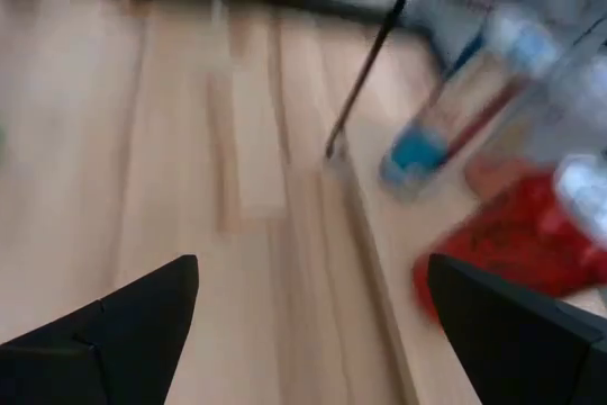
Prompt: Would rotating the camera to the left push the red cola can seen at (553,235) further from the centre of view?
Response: yes

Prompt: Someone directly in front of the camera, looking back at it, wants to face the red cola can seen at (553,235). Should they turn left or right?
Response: left

